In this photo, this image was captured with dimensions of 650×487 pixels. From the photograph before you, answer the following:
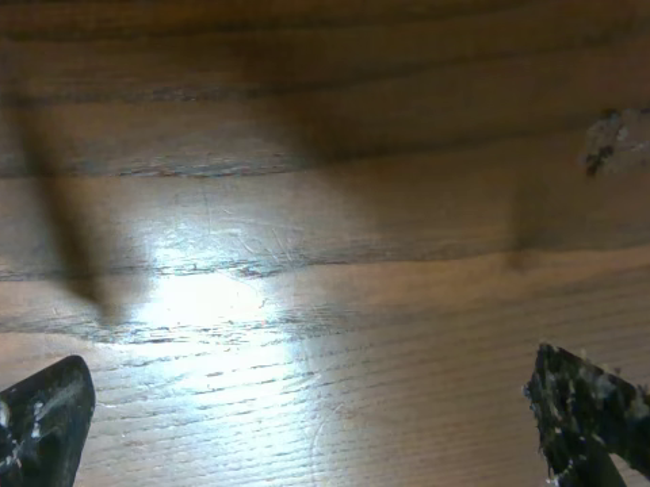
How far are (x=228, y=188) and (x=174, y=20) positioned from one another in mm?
35

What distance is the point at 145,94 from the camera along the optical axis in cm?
8.7

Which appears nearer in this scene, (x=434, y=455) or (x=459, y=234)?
(x=459, y=234)

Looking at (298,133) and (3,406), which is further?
(298,133)

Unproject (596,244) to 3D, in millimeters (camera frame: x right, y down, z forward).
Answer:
(73, 0, 122)

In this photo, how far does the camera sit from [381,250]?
112 mm

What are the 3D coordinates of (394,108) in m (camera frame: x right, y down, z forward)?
(0.015, -0.029, 0.097)

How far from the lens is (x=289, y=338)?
119mm

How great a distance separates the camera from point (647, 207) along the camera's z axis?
0.120 metres

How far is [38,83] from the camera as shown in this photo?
8.2 centimetres

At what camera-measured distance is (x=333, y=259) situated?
0.111 m

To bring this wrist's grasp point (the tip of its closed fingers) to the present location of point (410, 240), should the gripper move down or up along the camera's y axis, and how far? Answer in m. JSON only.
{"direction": "up", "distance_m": 0.035}

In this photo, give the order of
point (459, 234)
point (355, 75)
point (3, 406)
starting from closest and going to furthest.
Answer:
point (3, 406) < point (355, 75) < point (459, 234)

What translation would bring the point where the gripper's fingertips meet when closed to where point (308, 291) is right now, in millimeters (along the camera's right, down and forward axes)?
(1, -22, 19)

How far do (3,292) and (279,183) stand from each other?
0.232ft

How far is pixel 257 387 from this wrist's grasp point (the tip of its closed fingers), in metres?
0.034

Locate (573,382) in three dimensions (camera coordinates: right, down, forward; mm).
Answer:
(47, 26, 85)

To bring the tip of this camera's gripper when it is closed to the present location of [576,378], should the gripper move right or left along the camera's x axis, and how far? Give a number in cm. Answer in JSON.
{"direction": "right", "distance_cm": 5.3}

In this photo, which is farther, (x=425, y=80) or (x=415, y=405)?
(x=415, y=405)

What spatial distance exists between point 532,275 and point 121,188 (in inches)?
4.25

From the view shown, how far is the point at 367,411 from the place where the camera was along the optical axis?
5.37 inches

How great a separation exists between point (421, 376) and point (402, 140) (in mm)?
73

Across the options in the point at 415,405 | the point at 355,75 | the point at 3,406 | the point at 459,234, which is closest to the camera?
the point at 3,406

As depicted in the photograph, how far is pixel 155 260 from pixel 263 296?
2.8 cm

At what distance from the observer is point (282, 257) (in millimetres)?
108

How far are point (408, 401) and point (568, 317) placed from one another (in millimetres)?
53

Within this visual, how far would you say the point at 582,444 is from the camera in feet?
0.265
